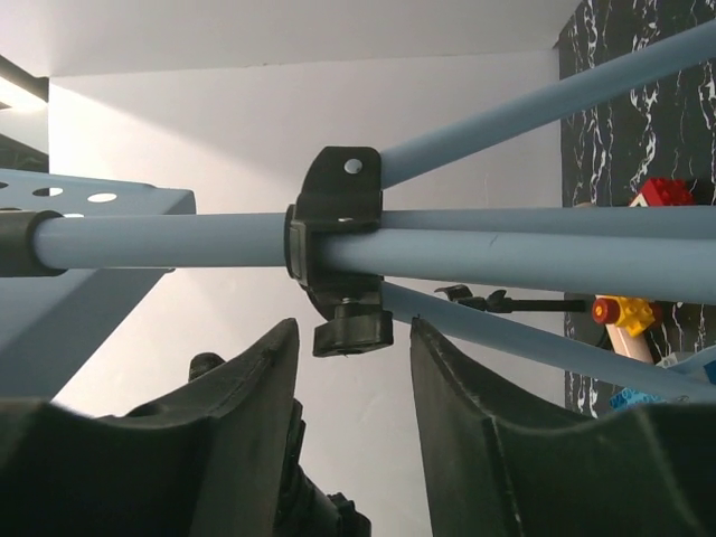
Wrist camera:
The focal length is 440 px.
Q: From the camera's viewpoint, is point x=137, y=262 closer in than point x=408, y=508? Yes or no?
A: yes
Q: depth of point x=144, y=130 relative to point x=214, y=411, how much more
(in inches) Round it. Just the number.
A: 30
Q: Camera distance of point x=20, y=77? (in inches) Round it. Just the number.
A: 32
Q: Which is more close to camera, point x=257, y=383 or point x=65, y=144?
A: point x=257, y=383
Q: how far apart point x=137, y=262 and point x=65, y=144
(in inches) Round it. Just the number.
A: 35
